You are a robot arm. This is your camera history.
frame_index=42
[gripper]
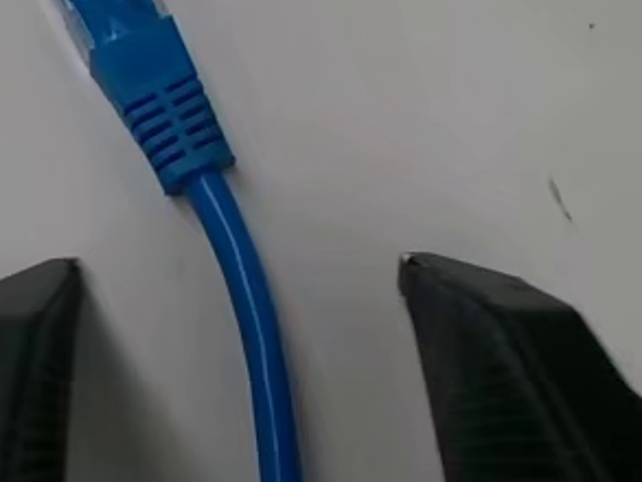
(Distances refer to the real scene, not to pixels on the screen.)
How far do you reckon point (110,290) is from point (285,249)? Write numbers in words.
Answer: Two centimetres.
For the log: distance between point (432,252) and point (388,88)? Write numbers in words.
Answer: Two centimetres.
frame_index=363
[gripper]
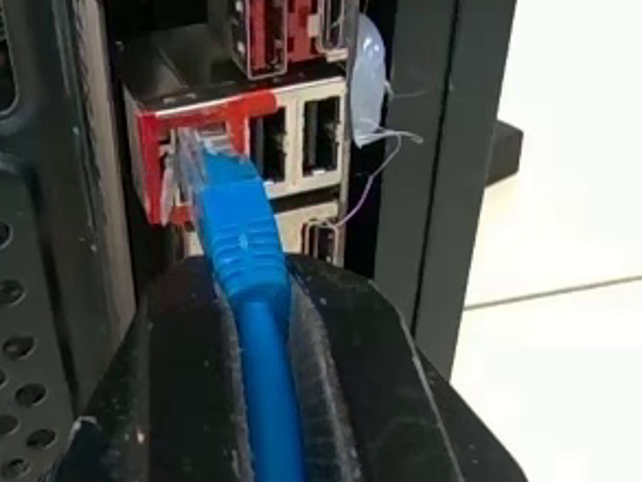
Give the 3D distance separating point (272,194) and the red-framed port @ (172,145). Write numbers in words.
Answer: Two centimetres.
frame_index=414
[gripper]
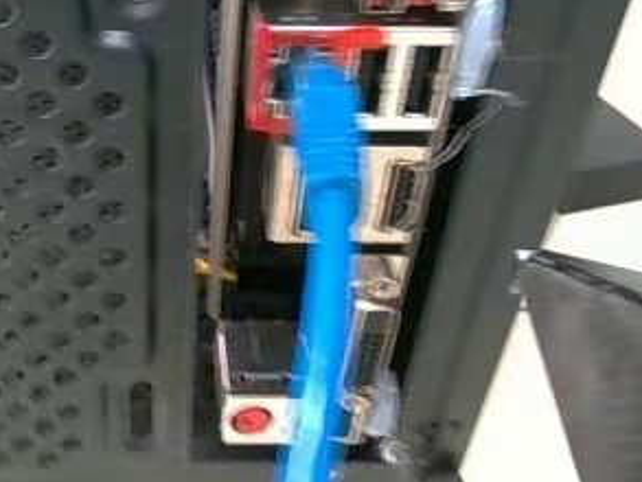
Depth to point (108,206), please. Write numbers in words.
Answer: Fourteen centimetres.
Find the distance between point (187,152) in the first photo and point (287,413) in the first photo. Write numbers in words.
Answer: Three centimetres.
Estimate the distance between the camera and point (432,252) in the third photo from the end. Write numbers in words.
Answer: Eleven centimetres.
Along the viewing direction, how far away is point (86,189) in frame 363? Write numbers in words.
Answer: Twelve centimetres.
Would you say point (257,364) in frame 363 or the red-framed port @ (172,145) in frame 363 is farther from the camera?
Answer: The red-framed port @ (172,145) in frame 363.
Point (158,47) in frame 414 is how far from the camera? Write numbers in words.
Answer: Thirteen centimetres.
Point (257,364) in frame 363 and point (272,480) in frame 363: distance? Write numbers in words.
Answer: One centimetre.
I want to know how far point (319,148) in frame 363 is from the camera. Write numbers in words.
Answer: Fourteen centimetres.
